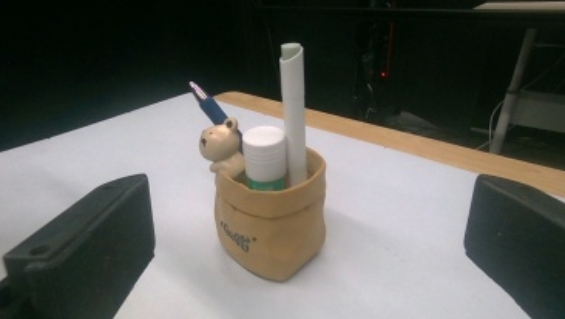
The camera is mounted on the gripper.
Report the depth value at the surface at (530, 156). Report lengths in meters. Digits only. 1.653
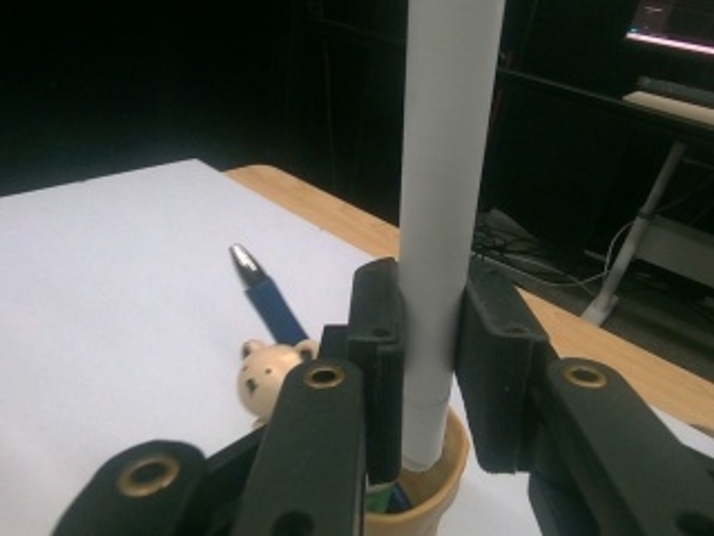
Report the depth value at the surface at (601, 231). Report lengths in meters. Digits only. 1.635
